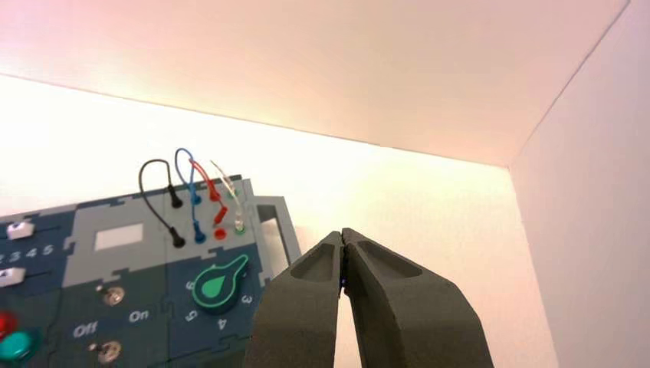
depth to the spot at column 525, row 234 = 0.507 m
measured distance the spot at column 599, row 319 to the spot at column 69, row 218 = 0.607 m
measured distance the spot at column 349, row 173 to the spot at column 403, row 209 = 0.109 m
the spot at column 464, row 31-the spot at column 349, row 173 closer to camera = the spot at column 464, row 31
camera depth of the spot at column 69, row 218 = 0.376 m
